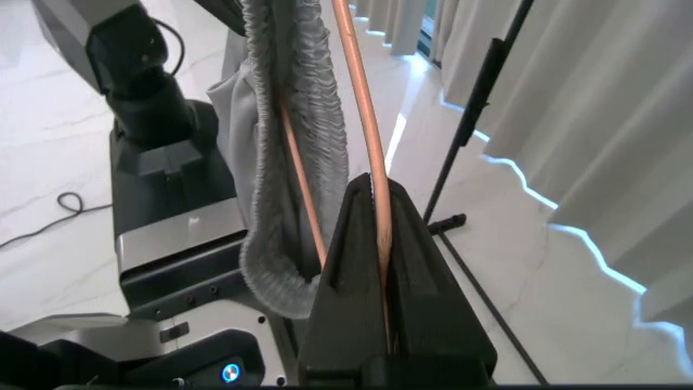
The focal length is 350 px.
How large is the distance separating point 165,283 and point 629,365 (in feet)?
4.36

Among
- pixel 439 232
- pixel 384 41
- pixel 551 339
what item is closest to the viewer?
pixel 551 339

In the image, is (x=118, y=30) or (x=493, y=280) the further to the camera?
(x=493, y=280)

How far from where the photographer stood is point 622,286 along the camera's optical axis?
121.2 cm

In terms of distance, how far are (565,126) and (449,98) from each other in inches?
25.09

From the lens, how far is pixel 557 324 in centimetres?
111.9

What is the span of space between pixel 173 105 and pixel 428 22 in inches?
75.49

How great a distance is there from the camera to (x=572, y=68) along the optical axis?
120.3cm

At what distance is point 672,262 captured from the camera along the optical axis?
1068mm

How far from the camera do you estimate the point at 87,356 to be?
0.27 meters

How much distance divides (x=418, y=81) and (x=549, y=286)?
1.24 metres

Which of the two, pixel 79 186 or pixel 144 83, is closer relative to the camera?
pixel 144 83

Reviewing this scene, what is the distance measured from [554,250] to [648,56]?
0.69m

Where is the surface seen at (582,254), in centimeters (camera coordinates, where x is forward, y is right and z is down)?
(129.1, 89.1, 22.0)

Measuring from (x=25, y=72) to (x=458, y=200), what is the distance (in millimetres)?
2190

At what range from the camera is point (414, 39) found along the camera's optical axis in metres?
2.04

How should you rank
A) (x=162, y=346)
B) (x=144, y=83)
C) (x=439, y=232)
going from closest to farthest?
(x=162, y=346), (x=144, y=83), (x=439, y=232)

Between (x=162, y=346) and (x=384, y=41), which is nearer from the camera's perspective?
(x=162, y=346)

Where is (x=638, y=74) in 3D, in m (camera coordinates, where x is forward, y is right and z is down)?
(1.019, 0.873, -0.358)

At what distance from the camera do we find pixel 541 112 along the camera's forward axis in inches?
53.74

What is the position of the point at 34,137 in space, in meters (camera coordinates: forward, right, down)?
(1.439, -1.290, -0.242)

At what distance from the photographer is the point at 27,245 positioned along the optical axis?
113.5 centimetres

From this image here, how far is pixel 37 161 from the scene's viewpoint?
135.4 cm
